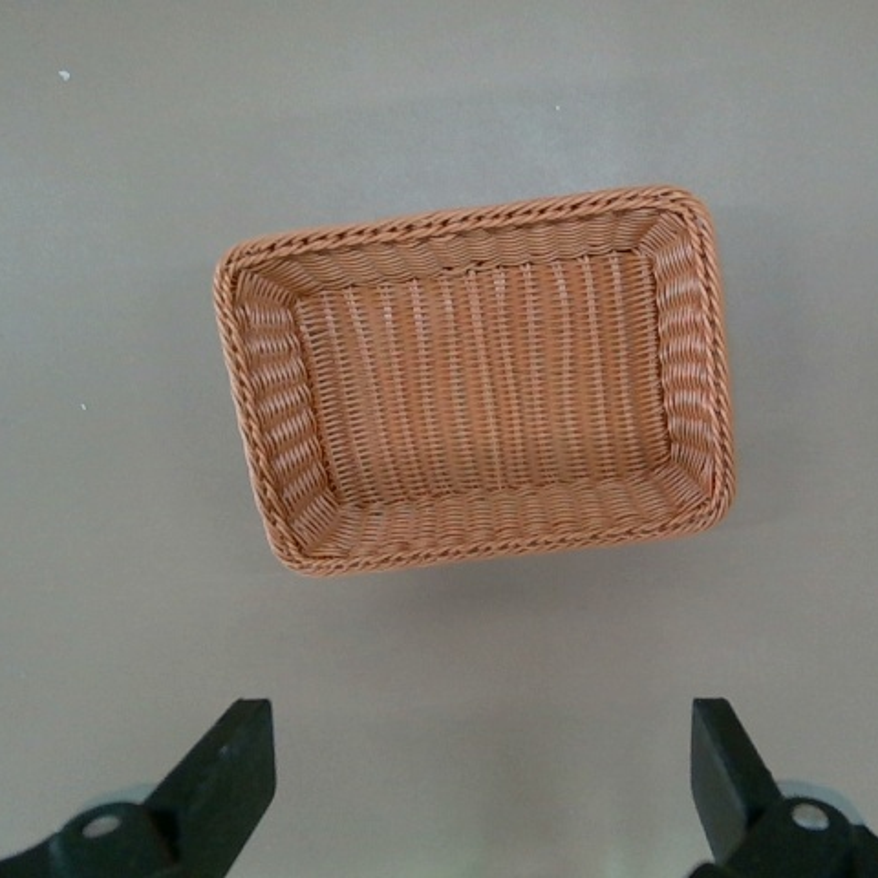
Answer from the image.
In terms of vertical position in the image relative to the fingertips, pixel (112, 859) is further down.
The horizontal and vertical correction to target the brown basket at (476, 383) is 1.2 inches to the left and 3.0 inches up.
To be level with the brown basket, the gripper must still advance 15.5 inches.
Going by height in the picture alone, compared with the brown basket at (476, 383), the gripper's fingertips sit lower.
